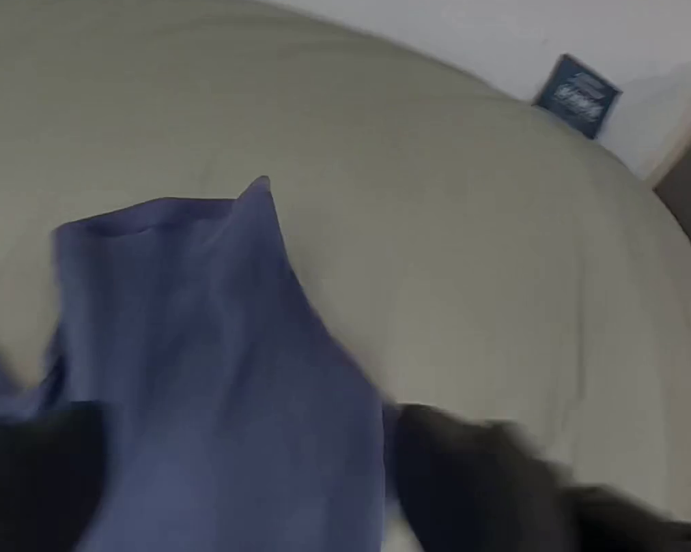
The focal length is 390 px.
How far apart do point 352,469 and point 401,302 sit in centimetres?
12.2

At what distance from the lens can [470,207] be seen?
1.216ft

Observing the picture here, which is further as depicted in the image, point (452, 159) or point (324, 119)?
point (452, 159)

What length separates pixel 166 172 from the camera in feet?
0.86

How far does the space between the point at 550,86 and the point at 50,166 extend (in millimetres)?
859

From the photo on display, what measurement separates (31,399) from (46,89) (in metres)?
0.30

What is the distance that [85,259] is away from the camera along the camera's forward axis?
0.19 meters

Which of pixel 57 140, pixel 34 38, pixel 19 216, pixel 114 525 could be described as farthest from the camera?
pixel 34 38

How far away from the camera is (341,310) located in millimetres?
254

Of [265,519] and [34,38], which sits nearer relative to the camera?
[265,519]

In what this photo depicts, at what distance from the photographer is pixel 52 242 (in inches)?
7.72

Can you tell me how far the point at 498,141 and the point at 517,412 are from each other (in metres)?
0.36

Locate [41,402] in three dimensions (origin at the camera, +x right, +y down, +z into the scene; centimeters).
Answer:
(-15.2, 7.2, 15.2)

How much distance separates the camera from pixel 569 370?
0.994 ft

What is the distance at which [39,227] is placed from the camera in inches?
7.79

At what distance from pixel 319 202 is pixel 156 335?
165 millimetres

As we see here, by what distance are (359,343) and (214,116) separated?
0.778 feet

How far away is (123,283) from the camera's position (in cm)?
20.0

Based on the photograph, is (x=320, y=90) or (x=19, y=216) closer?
(x=19, y=216)

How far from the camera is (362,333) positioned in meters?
0.25

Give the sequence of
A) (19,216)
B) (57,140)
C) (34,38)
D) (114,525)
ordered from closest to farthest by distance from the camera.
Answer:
(114,525), (19,216), (57,140), (34,38)

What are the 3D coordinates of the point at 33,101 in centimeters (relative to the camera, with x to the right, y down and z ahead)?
(-28.1, -16.0, 24.9)

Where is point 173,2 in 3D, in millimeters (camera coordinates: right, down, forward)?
(-241, -415, 445)
